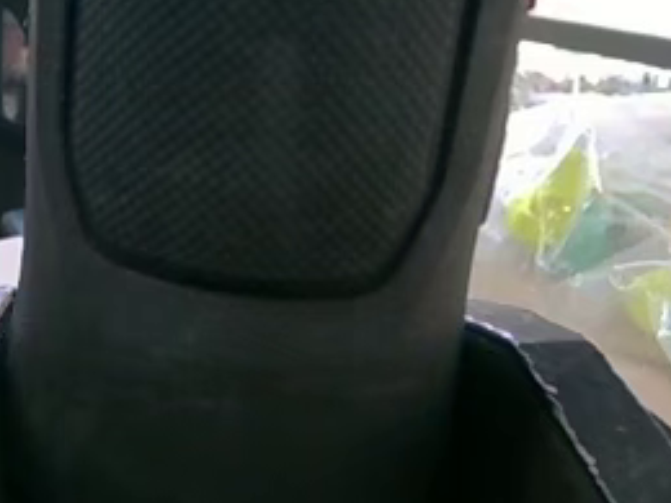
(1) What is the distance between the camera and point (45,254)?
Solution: 68 mm
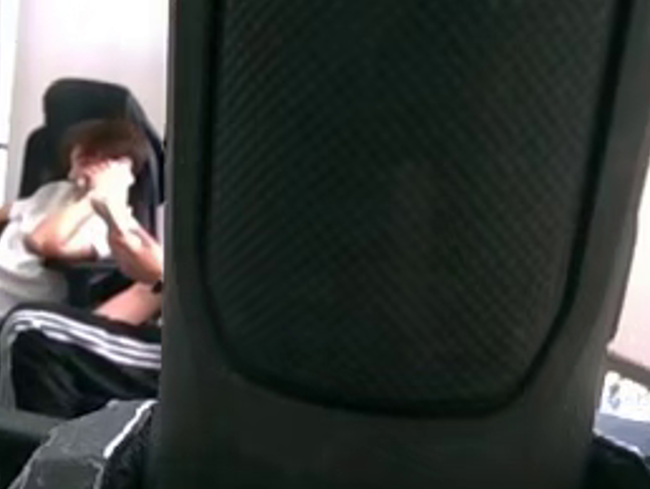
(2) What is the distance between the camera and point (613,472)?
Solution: 80 mm
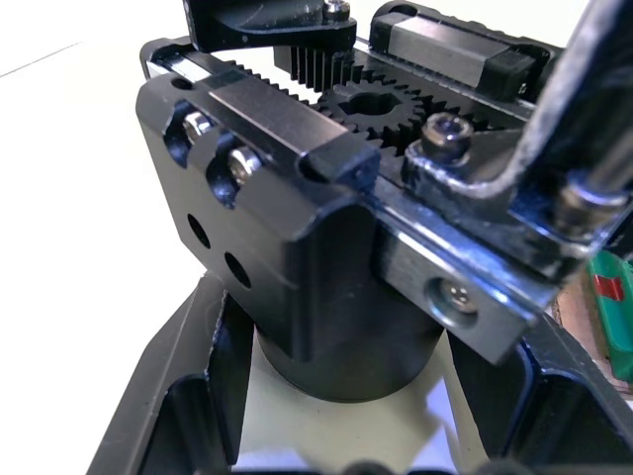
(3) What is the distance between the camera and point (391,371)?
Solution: 77 mm
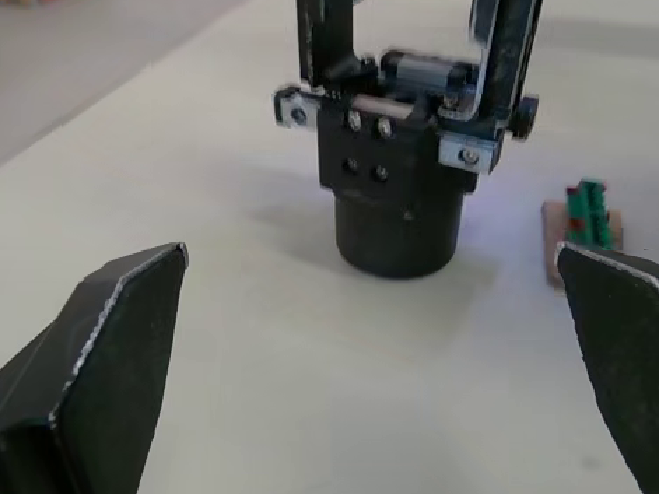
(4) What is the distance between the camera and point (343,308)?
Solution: 200 mm
